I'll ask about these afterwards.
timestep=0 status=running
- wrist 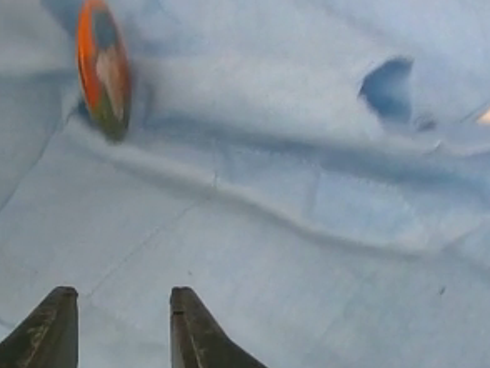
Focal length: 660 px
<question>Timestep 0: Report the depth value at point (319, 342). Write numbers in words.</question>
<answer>Two hundred forty-six millimetres</answer>
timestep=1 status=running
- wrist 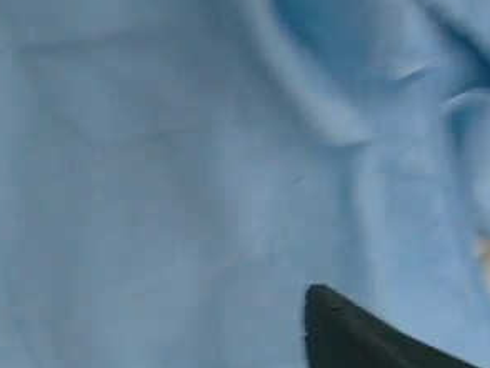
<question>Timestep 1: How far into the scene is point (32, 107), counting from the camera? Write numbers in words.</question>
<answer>Two hundred eleven millimetres</answer>
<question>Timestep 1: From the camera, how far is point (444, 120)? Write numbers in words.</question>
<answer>Two hundred thirty millimetres</answer>
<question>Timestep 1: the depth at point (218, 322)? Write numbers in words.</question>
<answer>Two hundred twenty-seven millimetres</answer>
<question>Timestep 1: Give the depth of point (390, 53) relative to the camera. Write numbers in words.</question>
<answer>One hundred eighty-eight millimetres</answer>
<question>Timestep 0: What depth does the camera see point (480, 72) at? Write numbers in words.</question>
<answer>Two hundred fifty-five millimetres</answer>
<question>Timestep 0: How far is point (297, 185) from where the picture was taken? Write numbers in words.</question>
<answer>Two hundred forty-seven millimetres</answer>
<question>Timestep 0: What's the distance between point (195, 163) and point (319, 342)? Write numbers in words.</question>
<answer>Eighty-one millimetres</answer>
